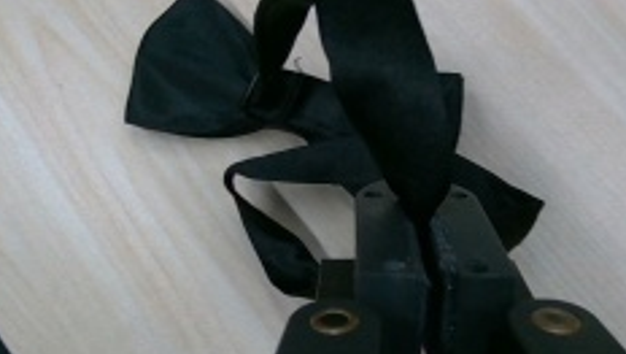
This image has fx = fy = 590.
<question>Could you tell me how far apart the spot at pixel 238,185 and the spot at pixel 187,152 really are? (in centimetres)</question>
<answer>1.9 centimetres.</answer>
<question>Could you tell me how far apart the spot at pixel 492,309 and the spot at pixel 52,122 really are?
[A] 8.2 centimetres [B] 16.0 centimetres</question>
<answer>[B] 16.0 centimetres</answer>
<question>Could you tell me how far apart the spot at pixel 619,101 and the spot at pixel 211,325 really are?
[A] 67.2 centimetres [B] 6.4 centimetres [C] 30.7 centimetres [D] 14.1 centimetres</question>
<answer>[D] 14.1 centimetres</answer>
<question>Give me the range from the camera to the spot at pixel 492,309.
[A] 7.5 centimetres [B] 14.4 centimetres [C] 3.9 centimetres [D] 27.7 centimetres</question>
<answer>[A] 7.5 centimetres</answer>
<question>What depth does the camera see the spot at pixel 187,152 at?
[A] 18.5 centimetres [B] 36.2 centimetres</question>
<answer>[A] 18.5 centimetres</answer>
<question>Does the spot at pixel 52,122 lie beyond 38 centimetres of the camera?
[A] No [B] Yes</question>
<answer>[A] No</answer>
